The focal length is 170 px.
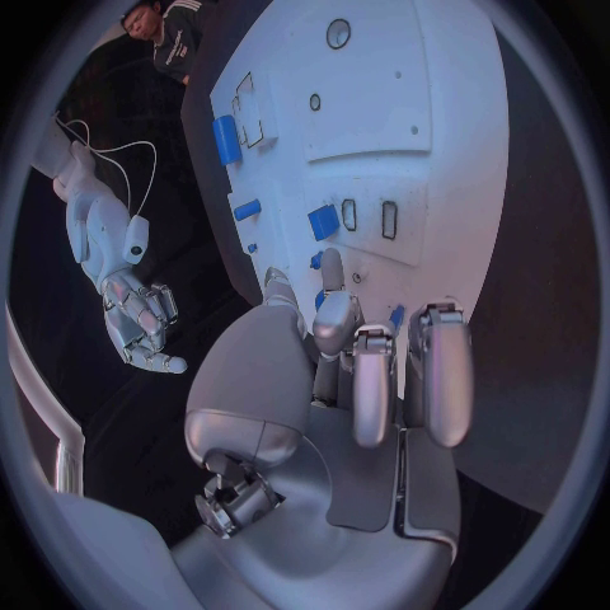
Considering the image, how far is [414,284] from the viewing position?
0.447 ft

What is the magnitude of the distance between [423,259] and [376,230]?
0.144 feet

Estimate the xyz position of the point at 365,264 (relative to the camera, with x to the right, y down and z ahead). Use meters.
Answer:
(0.057, -0.033, 0.166)

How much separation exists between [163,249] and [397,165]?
0.927m

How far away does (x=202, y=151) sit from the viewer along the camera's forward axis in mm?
316

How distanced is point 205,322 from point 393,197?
103.7cm

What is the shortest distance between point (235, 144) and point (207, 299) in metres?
0.820

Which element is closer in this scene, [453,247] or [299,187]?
[453,247]

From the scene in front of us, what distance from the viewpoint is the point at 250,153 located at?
19.8 cm

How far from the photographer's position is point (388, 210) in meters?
0.118

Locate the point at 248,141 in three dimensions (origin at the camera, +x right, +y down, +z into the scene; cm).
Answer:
(-7.2, -15.8, 16.5)

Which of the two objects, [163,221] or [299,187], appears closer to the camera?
[299,187]

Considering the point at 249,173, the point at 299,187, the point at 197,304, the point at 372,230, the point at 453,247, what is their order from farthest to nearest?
the point at 197,304
the point at 249,173
the point at 299,187
the point at 372,230
the point at 453,247

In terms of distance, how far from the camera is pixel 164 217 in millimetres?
589

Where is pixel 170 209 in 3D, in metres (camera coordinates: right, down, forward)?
(-0.635, -0.356, 0.597)

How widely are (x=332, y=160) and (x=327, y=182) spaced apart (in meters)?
0.017

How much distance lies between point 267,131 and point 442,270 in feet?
0.660

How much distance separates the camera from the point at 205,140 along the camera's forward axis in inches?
11.27

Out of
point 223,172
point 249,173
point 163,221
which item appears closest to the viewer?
point 249,173

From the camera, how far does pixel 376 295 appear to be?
0.573ft

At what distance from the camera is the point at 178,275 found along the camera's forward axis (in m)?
0.715

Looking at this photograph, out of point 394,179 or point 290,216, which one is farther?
point 290,216

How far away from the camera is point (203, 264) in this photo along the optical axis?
78.6 cm
